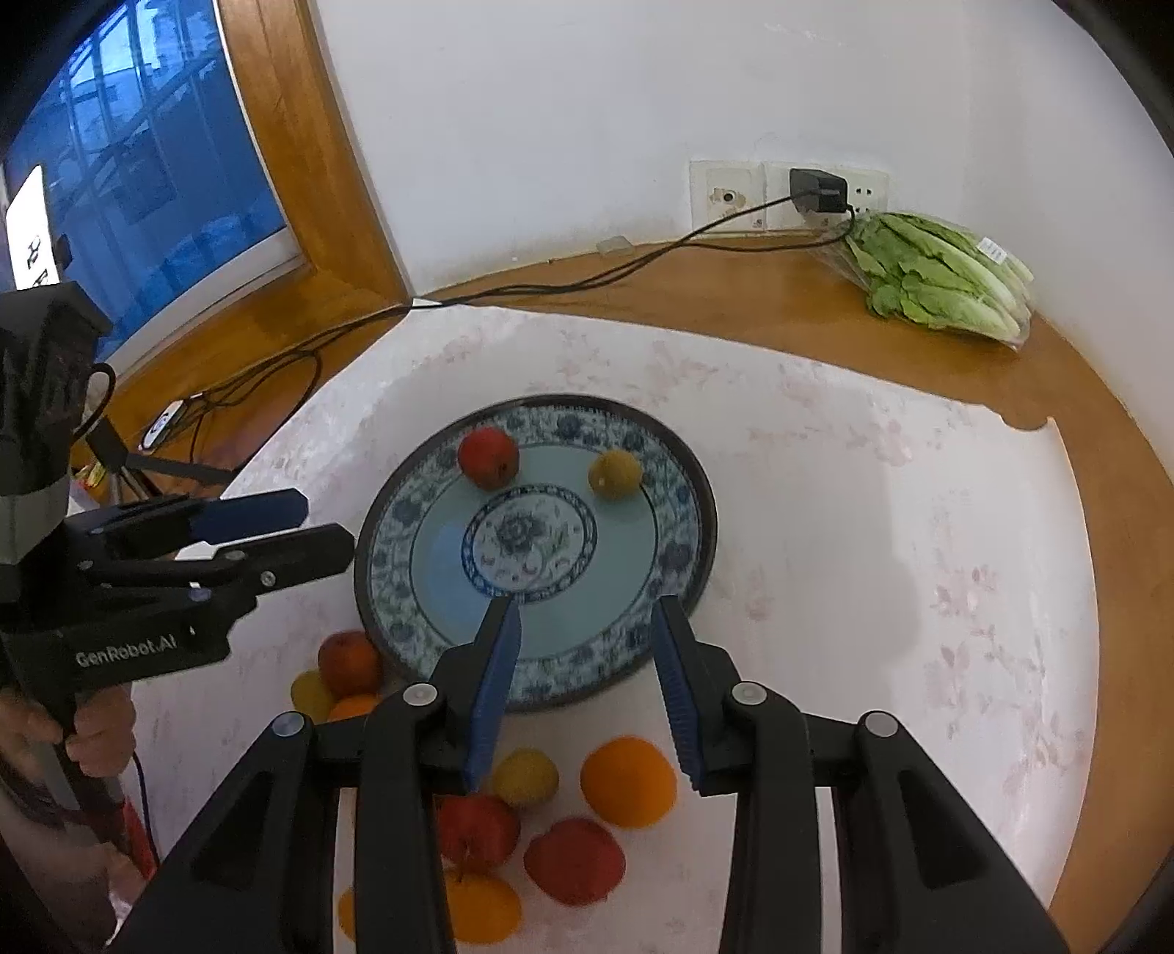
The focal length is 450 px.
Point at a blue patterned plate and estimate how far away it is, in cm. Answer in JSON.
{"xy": [588, 564], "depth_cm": 20.4}
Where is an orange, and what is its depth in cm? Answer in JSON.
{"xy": [625, 780], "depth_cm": 12.5}
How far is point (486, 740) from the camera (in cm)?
7.4
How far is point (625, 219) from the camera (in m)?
0.429
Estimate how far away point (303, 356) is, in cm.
43.3
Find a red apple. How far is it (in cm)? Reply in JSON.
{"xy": [486, 455], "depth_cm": 22.2}
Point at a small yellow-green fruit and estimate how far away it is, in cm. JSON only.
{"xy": [617, 475], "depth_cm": 21.0}
